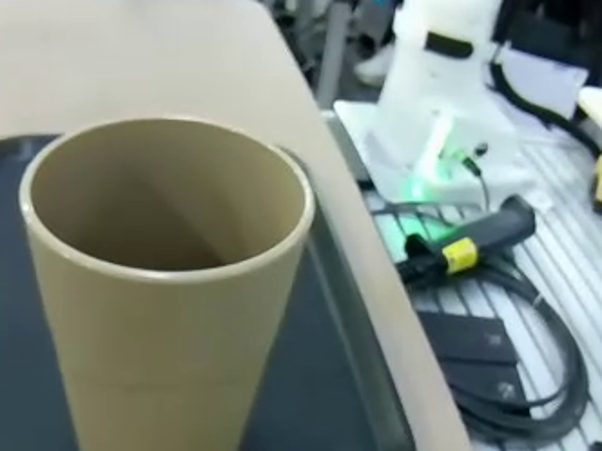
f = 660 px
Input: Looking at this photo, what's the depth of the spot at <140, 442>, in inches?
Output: 8.1
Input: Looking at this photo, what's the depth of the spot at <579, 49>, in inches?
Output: 84.2
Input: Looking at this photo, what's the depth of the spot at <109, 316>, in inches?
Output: 6.4
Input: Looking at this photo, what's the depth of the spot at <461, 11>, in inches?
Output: 27.1
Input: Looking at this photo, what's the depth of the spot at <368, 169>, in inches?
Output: 31.9
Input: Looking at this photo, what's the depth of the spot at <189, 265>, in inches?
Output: 9.9
